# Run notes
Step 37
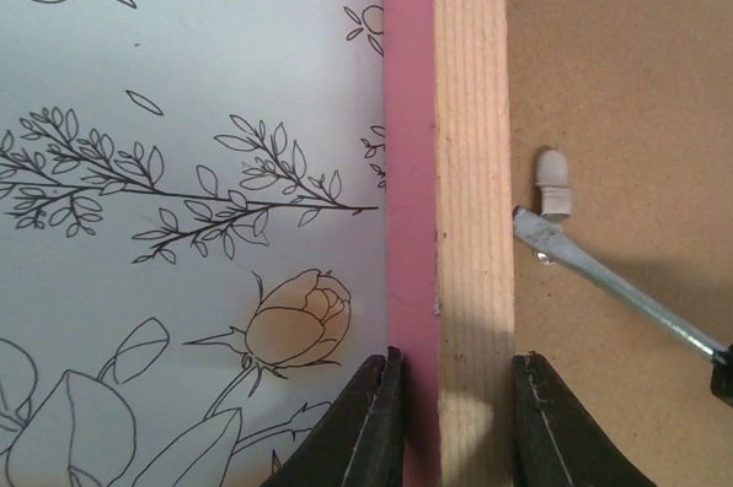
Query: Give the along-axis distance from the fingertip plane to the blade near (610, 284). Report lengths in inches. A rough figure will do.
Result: 1 inch.
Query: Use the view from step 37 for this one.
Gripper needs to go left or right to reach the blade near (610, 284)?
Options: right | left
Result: right
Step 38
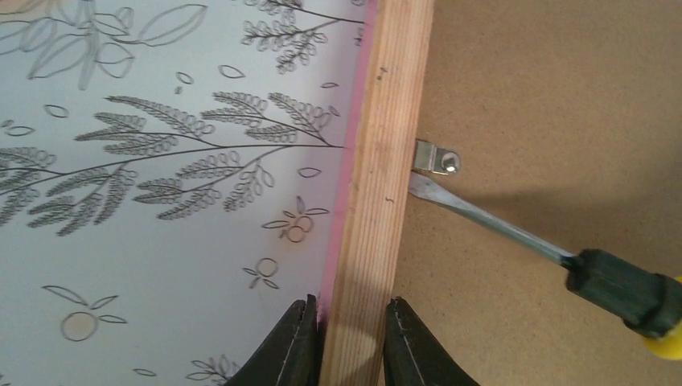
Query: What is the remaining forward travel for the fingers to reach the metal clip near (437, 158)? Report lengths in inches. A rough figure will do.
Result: 1 inch.
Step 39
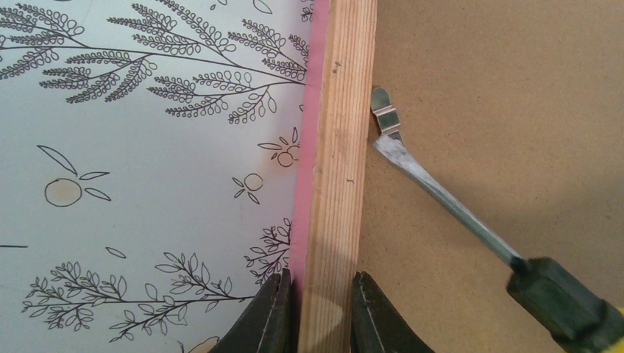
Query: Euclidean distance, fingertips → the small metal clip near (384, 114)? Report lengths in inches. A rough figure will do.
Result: 2 inches.
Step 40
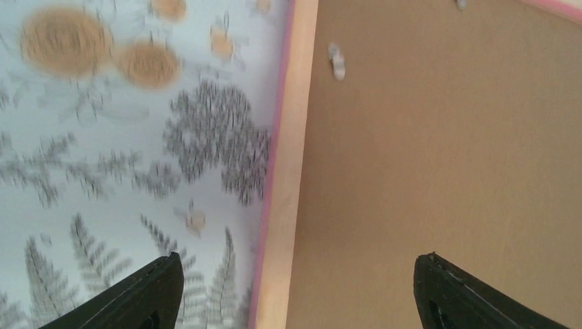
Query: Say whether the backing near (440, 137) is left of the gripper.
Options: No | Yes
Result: No
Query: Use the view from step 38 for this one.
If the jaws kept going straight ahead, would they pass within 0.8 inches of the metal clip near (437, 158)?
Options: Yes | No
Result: No
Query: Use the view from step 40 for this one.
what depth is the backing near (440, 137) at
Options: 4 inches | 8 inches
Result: 8 inches
